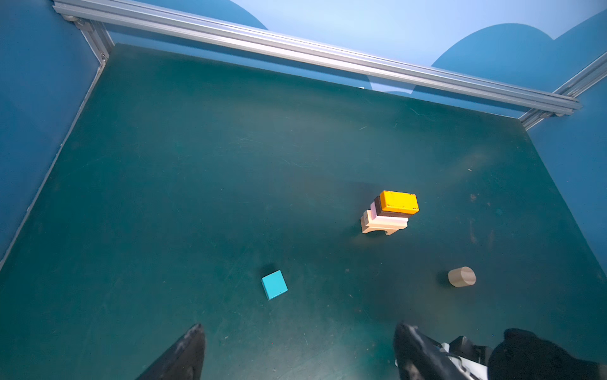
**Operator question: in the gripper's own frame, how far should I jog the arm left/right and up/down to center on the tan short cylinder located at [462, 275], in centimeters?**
Right: 29.1 centimetres / down: 17.9 centimetres

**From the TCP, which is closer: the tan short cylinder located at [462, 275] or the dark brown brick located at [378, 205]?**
The dark brown brick

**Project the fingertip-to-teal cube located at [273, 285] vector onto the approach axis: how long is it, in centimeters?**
16.9 centimetres

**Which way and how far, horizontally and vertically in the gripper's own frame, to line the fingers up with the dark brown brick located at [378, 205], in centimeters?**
Right: 13.4 centimetres / down: 6.5 centimetres

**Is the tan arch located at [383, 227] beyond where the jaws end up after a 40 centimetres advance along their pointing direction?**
No

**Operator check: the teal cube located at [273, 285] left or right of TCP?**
Left

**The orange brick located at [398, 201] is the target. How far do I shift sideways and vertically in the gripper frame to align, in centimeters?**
Right: 16.3 centimetres / down: 5.5 centimetres

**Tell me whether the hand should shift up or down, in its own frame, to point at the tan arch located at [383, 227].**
Down

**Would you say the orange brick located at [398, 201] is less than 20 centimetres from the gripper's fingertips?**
No

